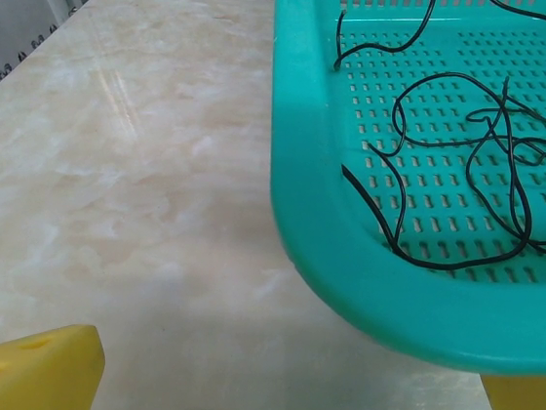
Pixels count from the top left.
In the tool frame, what is the left/right and up/down move toward the teal basket at (525, 314)?
Answer: 1.8 inches right and 0.8 inches up.
